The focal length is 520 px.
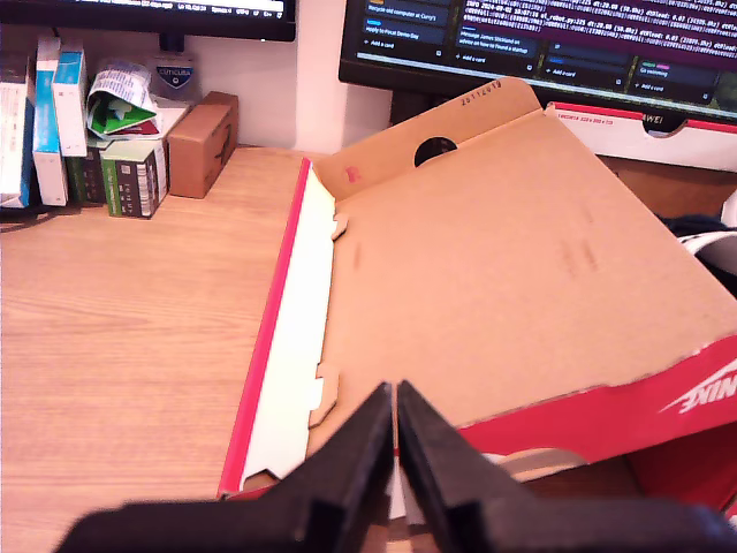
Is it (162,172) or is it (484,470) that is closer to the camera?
(484,470)

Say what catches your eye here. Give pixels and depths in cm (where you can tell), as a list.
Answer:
- shoe (703, 235)
- open lid (518, 255): 29.9 cm

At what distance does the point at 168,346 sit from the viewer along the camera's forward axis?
312 millimetres

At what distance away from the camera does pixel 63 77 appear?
36.8cm

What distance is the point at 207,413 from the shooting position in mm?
276

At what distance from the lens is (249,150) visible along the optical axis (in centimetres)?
58.5

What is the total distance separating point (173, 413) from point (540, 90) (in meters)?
0.395

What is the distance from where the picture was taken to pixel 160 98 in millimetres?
514

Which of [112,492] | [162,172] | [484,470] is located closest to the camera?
[484,470]

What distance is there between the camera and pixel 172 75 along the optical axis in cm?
52.3

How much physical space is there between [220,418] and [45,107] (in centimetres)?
27.4

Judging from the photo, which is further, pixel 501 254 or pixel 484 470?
pixel 501 254

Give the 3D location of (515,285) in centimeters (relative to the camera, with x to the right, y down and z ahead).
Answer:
(7.3, -0.1, 28.3)

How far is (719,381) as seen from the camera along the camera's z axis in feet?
0.544

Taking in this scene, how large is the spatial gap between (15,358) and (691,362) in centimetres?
32.1

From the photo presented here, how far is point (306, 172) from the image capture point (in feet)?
1.480

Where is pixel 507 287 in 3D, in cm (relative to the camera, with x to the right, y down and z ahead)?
(6.9, 0.0, 28.4)

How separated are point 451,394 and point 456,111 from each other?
257 millimetres
